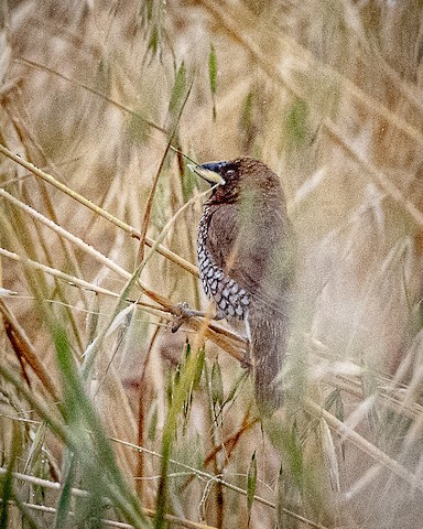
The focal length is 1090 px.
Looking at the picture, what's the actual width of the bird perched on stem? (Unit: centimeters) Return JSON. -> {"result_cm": 3.7}
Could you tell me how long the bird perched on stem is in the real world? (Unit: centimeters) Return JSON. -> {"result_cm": 10.0}
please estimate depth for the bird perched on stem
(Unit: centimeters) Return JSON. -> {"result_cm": 42.8}
